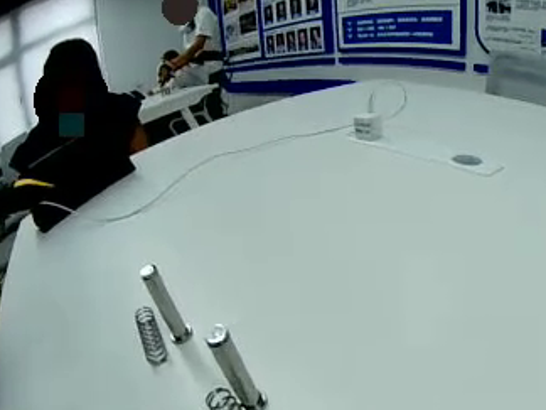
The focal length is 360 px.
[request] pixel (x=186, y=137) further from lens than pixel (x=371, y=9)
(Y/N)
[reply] N
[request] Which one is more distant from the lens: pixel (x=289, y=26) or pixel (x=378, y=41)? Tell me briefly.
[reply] Pixel (x=289, y=26) is farther.
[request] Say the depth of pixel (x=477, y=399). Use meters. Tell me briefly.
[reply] Somewhere near 0.14 m.
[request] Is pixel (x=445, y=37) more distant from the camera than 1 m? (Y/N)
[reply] Y
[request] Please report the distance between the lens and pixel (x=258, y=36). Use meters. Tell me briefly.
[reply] It's roughly 3.69 m from the lens.
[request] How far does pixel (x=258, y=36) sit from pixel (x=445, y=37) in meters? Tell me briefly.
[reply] Straight line: 2.28 m.
